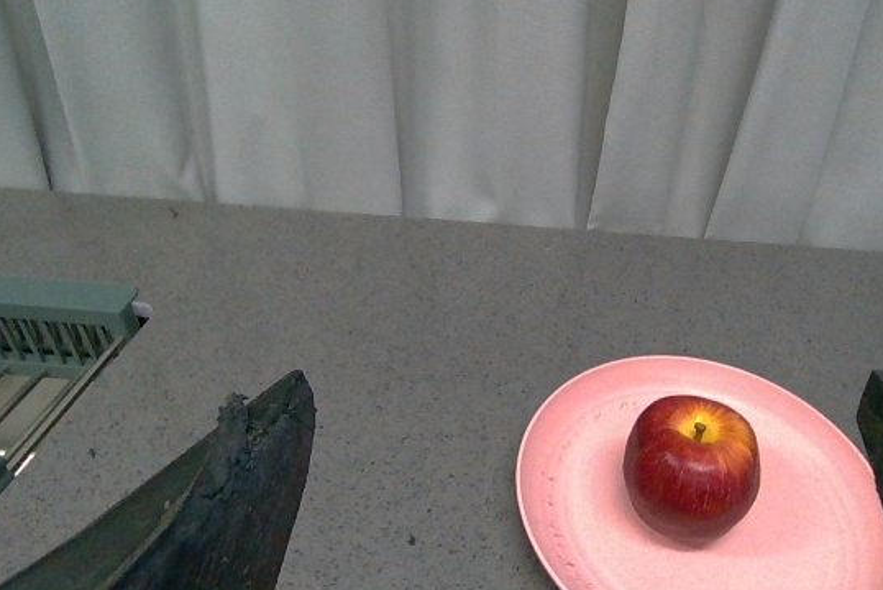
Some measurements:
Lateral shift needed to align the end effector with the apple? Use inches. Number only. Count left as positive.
-3.3
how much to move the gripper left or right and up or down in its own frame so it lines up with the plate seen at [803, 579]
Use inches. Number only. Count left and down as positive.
(-6.0, 10.7)
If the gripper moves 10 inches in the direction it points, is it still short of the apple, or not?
no
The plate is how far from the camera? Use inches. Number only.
14.6
